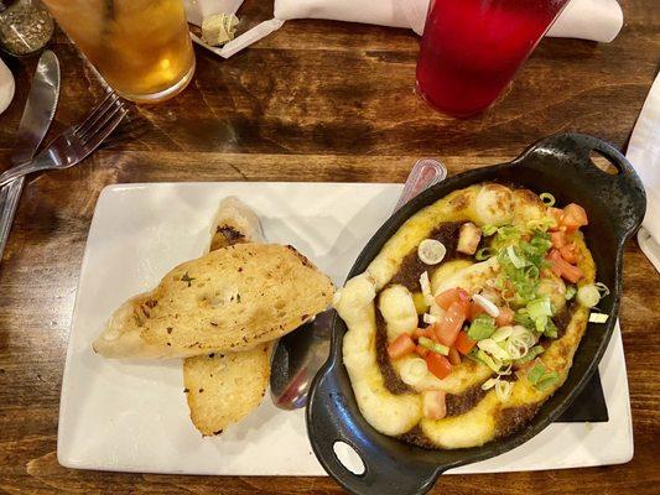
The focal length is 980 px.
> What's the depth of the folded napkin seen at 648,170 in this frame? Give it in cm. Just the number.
65.9
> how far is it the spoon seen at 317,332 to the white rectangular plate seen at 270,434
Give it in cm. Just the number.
6.9
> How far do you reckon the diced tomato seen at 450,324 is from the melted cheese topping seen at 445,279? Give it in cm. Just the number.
3.0
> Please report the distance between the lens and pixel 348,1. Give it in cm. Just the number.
69.2
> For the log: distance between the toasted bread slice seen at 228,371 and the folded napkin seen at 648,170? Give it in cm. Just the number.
31.3
